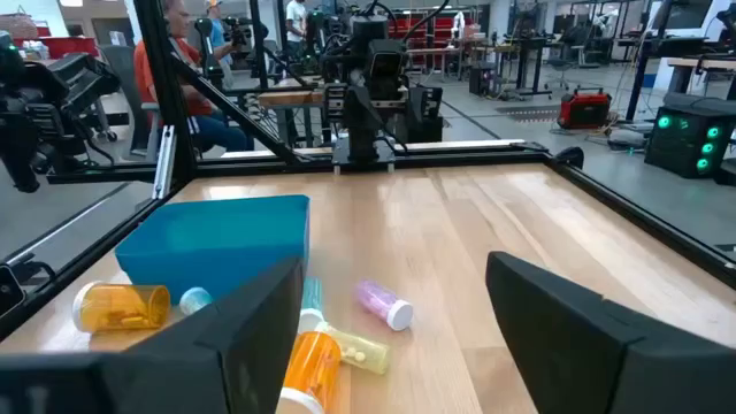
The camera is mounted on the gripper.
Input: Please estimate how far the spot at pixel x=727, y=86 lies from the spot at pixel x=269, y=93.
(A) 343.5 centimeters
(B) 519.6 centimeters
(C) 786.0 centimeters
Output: (A) 343.5 centimeters
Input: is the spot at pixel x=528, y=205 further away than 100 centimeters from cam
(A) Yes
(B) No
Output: (B) No
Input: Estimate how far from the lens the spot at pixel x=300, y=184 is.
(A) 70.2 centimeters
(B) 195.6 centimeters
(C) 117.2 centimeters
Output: (A) 70.2 centimeters
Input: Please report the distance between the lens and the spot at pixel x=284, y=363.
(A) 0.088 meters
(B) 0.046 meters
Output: (A) 0.088 meters
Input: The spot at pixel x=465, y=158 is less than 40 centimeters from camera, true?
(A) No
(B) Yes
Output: (A) No
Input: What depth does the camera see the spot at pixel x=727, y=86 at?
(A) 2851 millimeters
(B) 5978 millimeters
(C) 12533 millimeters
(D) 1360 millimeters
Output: (A) 2851 millimeters
